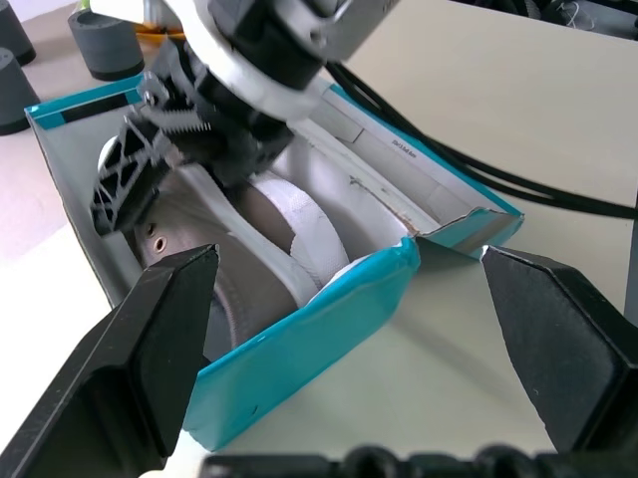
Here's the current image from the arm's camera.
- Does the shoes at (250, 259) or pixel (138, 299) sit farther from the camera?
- the shoes at (250, 259)
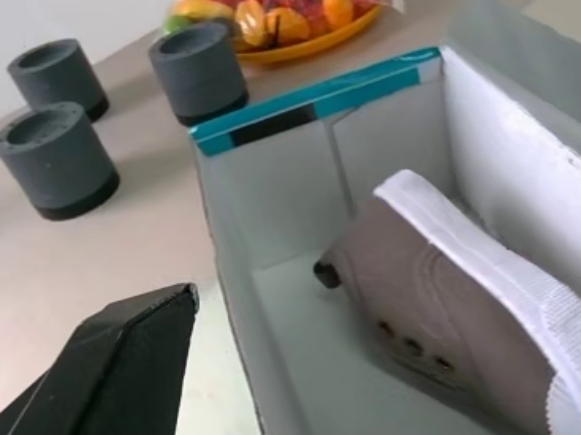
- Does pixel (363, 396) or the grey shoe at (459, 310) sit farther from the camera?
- pixel (363, 396)
